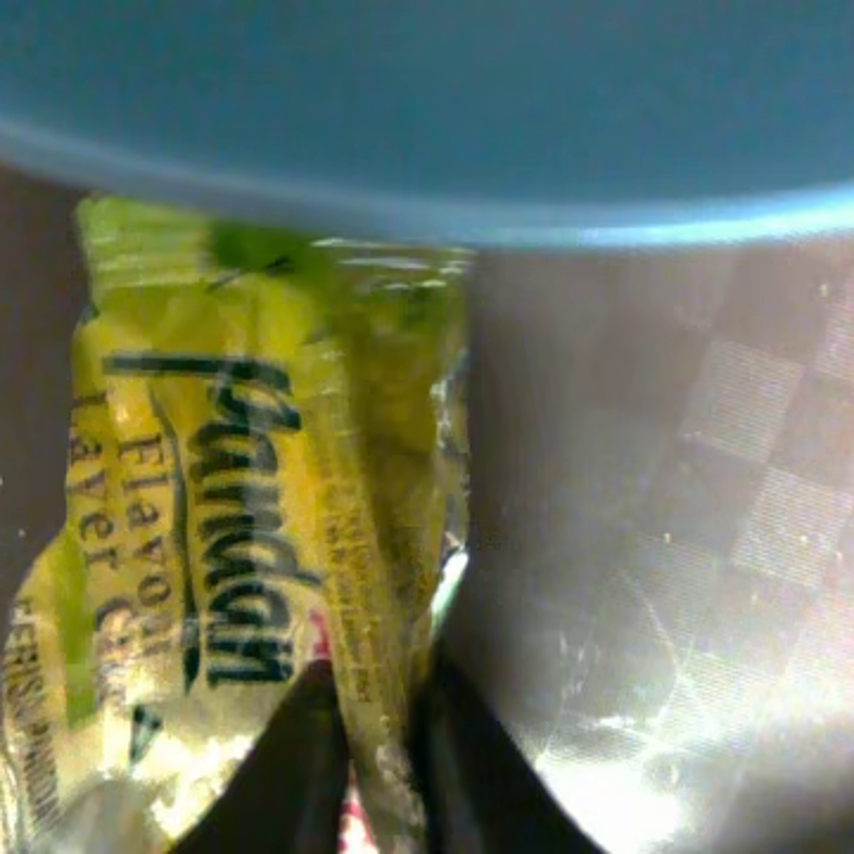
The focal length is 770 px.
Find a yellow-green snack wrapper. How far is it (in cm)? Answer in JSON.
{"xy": [245, 558], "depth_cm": 8.3}
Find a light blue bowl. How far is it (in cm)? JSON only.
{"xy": [494, 143], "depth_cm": 4.6}
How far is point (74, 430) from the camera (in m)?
0.084
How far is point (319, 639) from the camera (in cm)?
8.3
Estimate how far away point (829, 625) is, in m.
0.095
